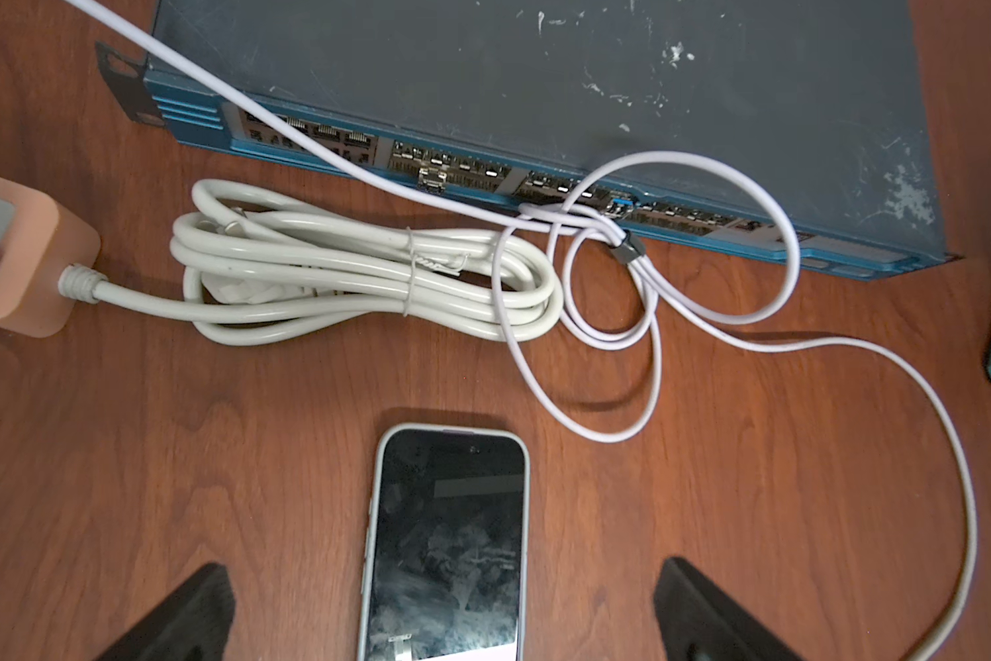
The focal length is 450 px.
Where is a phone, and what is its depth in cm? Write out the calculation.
Location: (447, 537)
Edges: (365, 564), (524, 573)
Apparent size = √((524 − 365)² + (573 − 564)²) = 159 px
True size ≈ 7.4 cm
Distance = focal length × true size ÷ apparent size = 450 × 7.4 ÷ 159 = 20.9 cm
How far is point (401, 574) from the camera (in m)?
0.196
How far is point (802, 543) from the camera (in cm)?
26.5
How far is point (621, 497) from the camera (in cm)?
24.0
